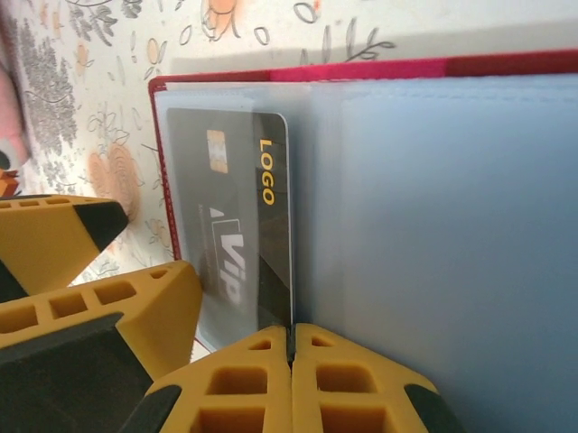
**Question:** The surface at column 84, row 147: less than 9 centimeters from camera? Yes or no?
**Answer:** no

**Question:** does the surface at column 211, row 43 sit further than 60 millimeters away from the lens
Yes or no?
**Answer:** yes

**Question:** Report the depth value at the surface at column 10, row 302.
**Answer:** ~9.1 centimeters

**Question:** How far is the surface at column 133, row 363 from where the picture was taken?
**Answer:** ~9.0 centimeters

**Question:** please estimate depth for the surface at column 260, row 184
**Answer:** ~8.9 centimeters

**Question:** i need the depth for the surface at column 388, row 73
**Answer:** ~6.6 centimeters

